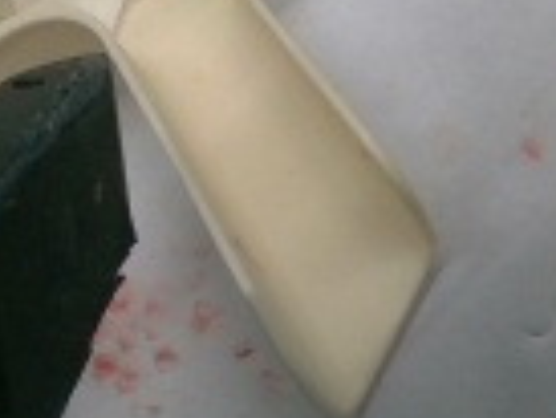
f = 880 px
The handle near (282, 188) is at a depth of 0.150 meters.
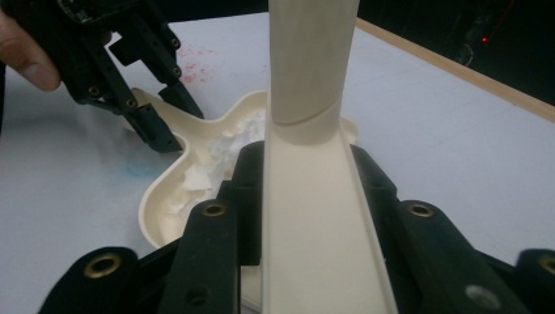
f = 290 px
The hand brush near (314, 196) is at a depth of 0.080 meters.
